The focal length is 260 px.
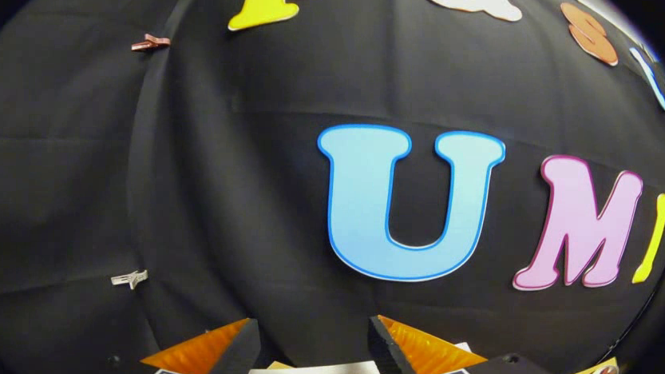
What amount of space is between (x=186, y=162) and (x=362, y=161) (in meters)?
0.379

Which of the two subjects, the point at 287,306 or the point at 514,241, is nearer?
the point at 514,241

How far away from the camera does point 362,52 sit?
414 millimetres

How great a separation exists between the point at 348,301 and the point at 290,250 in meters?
0.159

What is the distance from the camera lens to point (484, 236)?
382 mm

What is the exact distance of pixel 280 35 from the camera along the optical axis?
0.447m

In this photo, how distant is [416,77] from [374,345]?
1.449 ft

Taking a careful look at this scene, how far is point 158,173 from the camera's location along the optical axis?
51.1cm

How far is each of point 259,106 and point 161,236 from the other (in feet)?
1.385

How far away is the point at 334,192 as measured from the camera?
0.449m

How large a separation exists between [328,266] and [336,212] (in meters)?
0.115

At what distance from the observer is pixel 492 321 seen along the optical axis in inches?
14.42

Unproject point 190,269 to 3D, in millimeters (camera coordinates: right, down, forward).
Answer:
(-337, 221, 510)

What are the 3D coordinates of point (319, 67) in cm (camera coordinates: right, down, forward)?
(-2.0, -25.8, 43.6)

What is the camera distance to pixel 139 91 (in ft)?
1.562

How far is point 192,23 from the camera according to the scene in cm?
47.6

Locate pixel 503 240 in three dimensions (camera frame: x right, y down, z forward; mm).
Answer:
(306, 99, 370)

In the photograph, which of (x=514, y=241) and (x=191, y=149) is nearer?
(x=514, y=241)

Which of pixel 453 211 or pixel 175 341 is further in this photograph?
pixel 175 341

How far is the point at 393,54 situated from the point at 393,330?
0.467m

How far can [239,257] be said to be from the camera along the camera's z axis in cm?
47.7
